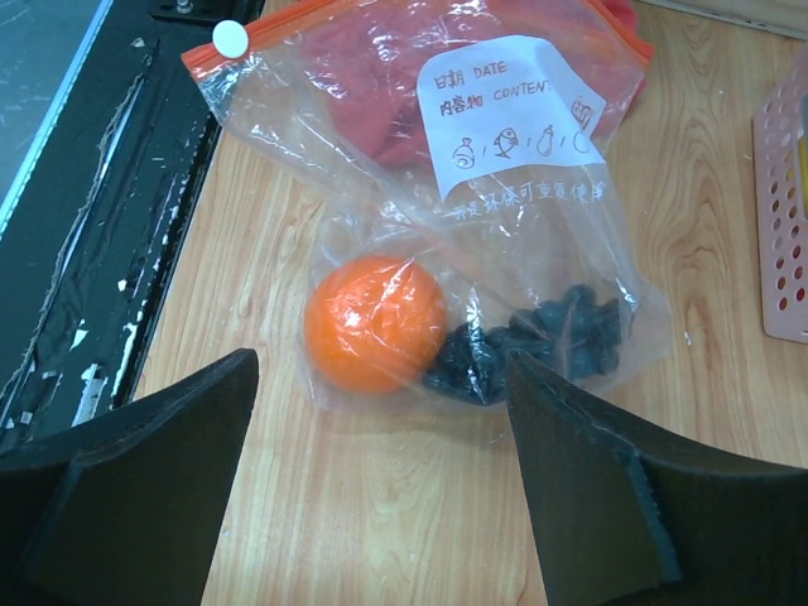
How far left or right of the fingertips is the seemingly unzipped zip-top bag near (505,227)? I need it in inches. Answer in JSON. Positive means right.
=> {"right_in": 2.1}
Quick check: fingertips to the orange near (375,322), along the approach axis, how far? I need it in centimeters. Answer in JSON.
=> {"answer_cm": 8.0}
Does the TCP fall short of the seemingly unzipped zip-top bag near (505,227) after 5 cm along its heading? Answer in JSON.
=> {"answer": true}
